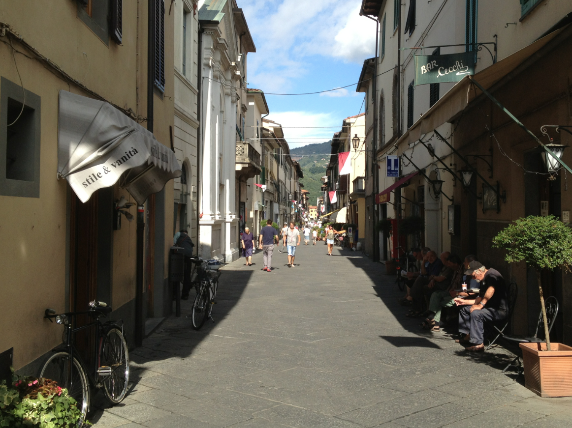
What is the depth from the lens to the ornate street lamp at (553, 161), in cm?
633.2
